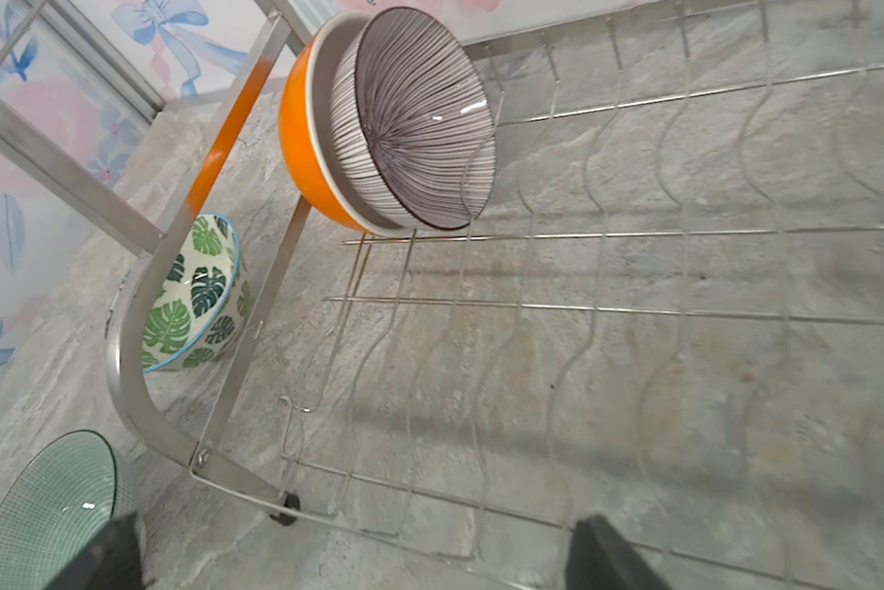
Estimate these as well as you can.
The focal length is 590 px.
Prompt: If the pale green gridded bowl seen at <46, 525> were pushed sideways toward the image's middle, would it go left or right?
Options: right | left
Response: right

Prompt: Is the pale green gridded bowl seen at <46, 525> more or less of a hazard to an arm working on the left side of the view than to one on the right?
Options: less | more
Response: more

